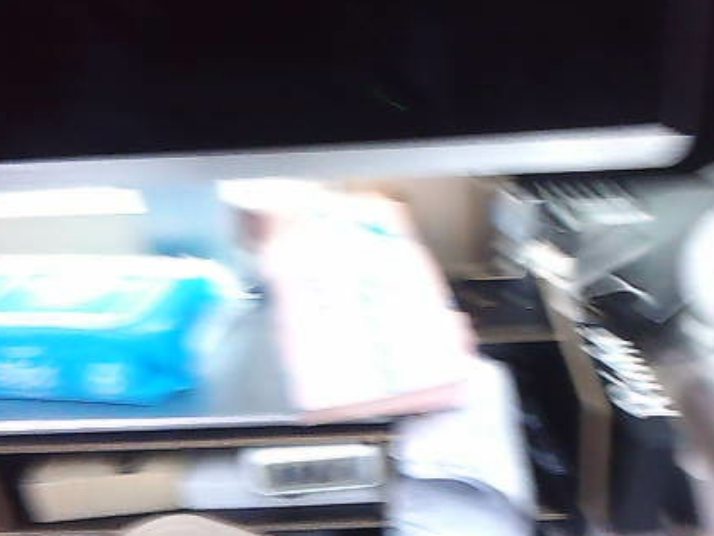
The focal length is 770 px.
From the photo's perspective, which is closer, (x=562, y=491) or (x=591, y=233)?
(x=562, y=491)

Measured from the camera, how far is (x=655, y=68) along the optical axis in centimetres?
42.6

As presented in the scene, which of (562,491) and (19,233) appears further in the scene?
(19,233)

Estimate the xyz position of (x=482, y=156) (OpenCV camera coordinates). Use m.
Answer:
(0.074, -0.065, 0.450)

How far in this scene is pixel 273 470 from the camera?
0.468 m

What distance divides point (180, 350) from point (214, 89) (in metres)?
0.159

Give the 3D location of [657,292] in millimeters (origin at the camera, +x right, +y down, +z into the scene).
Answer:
(260, 21, 651)

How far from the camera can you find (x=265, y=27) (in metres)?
0.434

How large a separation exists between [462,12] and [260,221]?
22.2 cm

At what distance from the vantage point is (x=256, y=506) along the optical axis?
503 mm

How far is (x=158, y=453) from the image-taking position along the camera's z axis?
50.8cm

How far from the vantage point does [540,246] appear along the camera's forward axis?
638 mm

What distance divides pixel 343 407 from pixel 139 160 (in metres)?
0.189

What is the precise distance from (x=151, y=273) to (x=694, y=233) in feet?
1.414

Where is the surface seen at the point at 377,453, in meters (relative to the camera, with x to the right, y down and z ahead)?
(0.012, 0.113, 0.468)

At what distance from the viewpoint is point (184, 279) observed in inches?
21.18

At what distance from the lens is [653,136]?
1.437 ft

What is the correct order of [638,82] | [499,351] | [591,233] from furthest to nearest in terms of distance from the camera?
1. [591,233]
2. [499,351]
3. [638,82]

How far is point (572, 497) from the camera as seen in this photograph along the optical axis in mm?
469

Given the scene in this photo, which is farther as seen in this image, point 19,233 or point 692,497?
point 19,233

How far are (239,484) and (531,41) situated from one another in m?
0.324

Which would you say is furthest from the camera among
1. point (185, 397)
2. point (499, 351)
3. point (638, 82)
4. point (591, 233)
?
point (591, 233)

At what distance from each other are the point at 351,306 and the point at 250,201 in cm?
14.8
